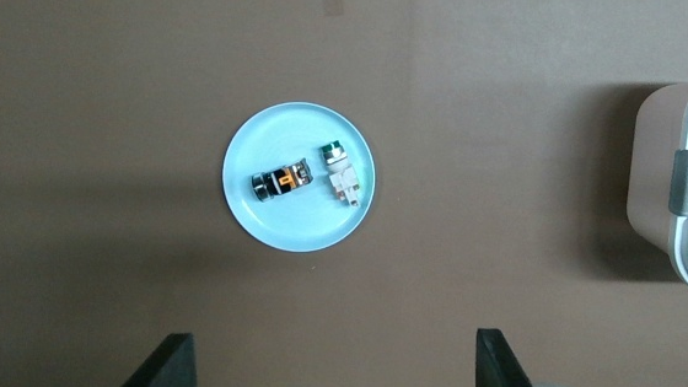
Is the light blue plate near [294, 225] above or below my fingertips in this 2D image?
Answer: above
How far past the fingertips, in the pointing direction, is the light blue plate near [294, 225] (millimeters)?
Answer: 430 mm
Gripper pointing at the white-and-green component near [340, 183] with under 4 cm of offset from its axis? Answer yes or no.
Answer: yes
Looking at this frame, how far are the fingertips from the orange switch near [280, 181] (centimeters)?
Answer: 41 cm
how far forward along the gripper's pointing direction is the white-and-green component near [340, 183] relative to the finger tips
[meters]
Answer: 0.40 m
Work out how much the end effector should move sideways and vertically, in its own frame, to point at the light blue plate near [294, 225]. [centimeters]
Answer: left 8 cm, down 6 cm
